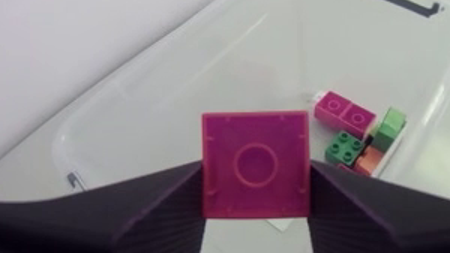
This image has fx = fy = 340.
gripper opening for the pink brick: 33 mm
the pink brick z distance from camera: 103 mm
